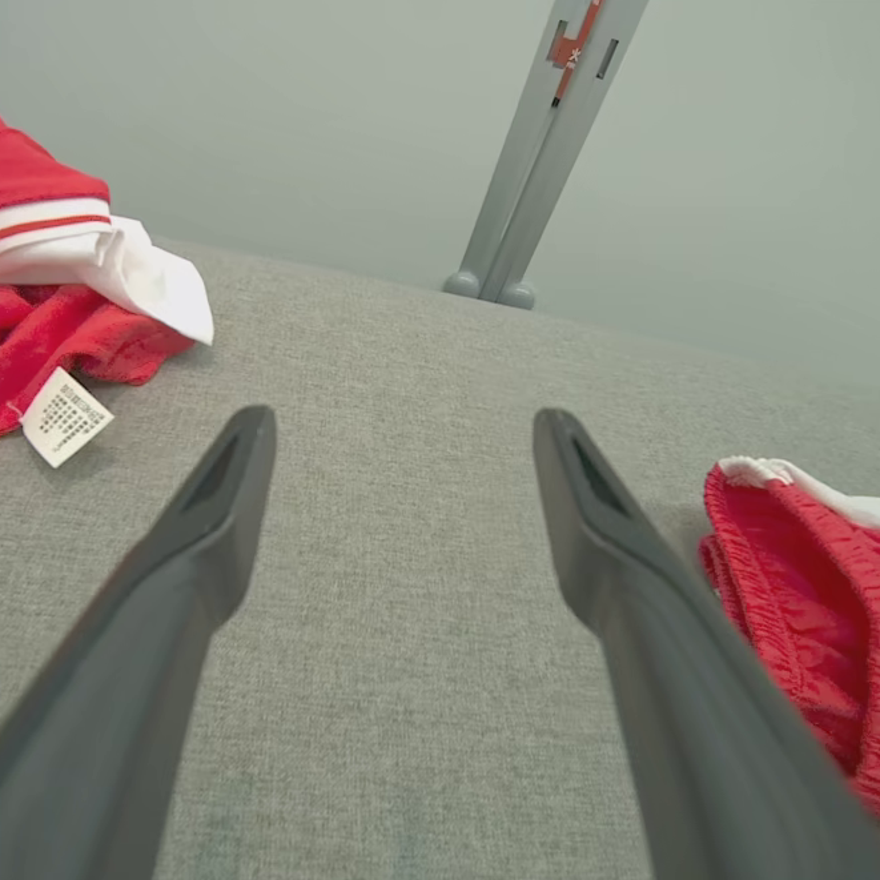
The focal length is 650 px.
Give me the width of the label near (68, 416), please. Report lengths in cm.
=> Approximately 2.6 centimeters.
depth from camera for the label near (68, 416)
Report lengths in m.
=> Approximately 0.225 meters.
